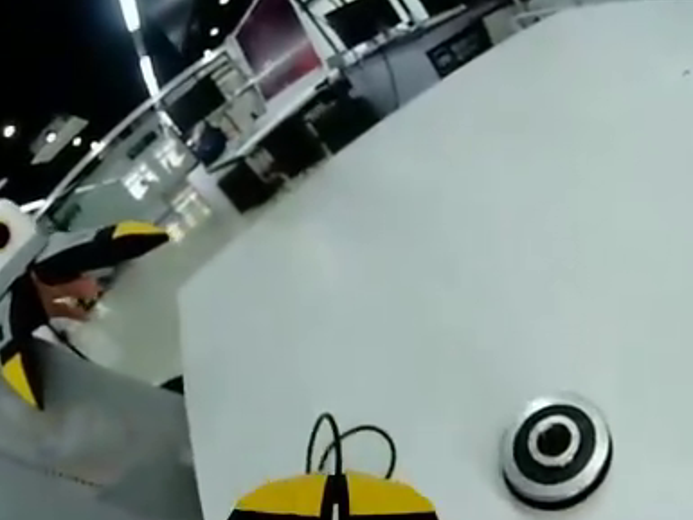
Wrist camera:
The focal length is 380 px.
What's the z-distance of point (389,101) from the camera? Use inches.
about 88.9 inches

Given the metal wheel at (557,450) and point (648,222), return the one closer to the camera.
the metal wheel at (557,450)

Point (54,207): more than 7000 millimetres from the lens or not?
no

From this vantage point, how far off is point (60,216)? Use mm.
about 4024 millimetres

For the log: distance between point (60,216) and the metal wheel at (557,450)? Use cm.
about 556.3 centimetres

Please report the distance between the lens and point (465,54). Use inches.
about 73.4 inches

